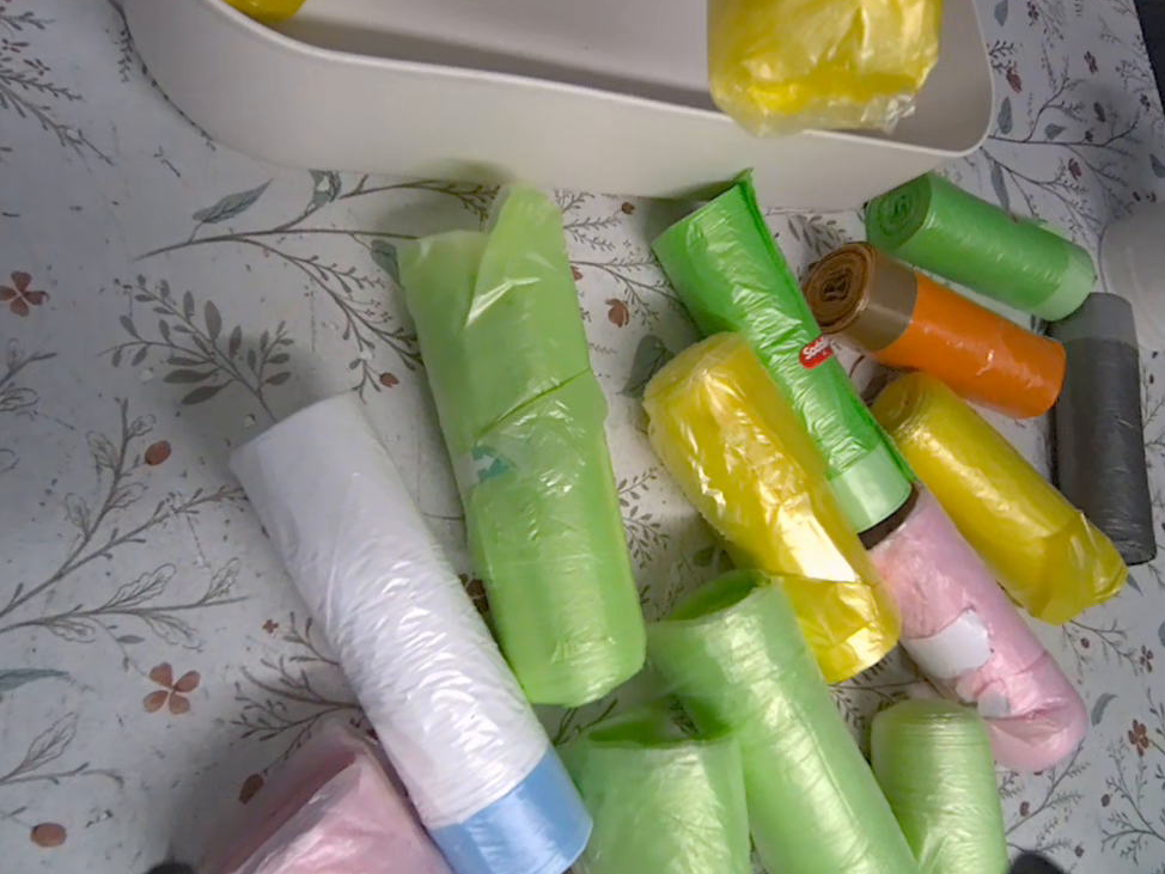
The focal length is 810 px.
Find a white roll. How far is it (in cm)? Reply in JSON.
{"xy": [438, 691], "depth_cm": 22.5}
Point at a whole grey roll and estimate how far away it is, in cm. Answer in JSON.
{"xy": [1099, 407], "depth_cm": 45.1}
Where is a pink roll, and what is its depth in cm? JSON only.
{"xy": [971, 641], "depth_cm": 34.3}
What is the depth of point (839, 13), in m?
0.183
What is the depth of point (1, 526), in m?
0.218
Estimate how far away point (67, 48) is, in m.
0.251
